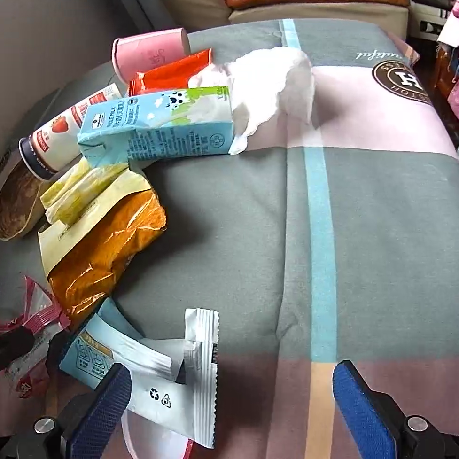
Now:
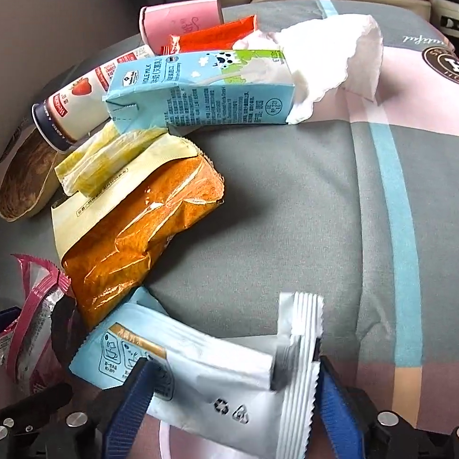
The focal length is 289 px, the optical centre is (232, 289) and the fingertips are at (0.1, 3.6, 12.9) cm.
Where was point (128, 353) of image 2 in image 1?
[93, 353]
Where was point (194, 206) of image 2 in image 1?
[145, 233]
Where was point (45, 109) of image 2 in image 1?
[30, 145]
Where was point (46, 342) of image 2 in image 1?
[43, 355]
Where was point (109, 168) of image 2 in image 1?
[83, 200]
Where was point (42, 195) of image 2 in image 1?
[31, 219]
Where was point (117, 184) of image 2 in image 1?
[89, 214]
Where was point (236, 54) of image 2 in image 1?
[187, 93]
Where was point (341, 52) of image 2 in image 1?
[273, 87]
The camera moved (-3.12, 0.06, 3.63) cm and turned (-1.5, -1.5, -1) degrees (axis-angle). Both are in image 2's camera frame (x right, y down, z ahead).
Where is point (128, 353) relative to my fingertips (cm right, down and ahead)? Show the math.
Same point in image 1: (93, 353)
Lens distortion: too large to triangulate
Depth by eye ≈ 12.5 cm
Right of the camera ≈ -4.8 cm
Down from the camera ≈ 2.9 cm
From the fingertips = (right, down, depth) - fingertips = (-4.8, 2.9, 12.5) - (0.1, 3.6, 12.9) = (-4.9, -0.7, -0.4) cm
Between the fingers? maybe
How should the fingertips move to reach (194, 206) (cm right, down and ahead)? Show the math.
Same point in image 1: (145, 233)
Lens distortion: too large to triangulate
Depth by eye ≈ 14.1 cm
Right of the camera ≈ -1.9 cm
Down from the camera ≈ -4.2 cm
From the fingertips = (right, down, depth) - fingertips = (-1.9, -4.2, 14.1) - (0.1, 3.6, 12.9) = (-2.0, -7.8, 1.2) cm
Between the fingers? no
